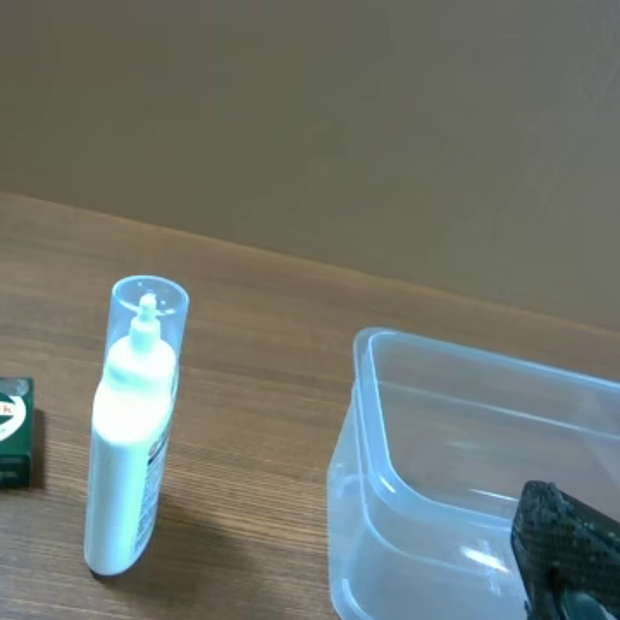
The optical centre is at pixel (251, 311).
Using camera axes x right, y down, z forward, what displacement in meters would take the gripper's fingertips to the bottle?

(-0.042, -0.002, 0.116)

